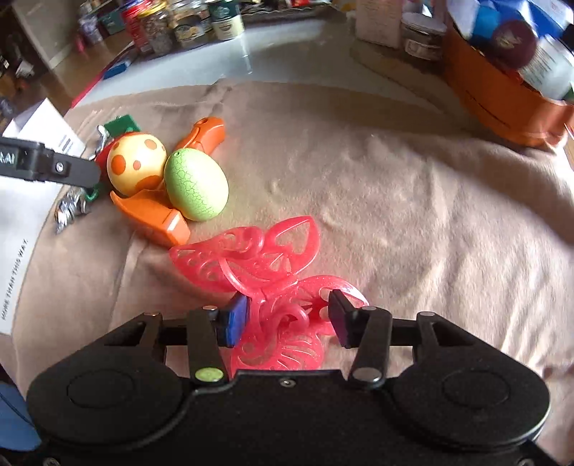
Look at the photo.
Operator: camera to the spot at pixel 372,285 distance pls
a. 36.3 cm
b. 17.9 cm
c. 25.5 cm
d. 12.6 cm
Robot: b
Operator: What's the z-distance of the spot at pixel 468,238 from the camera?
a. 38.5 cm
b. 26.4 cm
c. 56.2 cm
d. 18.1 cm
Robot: d
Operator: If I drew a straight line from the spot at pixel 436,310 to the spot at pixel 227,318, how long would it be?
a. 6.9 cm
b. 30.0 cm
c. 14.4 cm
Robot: c
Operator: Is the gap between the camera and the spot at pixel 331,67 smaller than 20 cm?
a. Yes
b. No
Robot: b
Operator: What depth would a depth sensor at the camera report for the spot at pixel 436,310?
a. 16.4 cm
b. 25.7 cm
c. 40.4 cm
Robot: a
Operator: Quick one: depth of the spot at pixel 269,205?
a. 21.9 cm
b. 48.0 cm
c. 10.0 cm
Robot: a
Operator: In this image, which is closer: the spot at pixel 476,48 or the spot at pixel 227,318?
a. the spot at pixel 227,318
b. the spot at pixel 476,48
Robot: a
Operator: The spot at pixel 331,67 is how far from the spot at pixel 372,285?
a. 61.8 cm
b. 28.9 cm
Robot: b
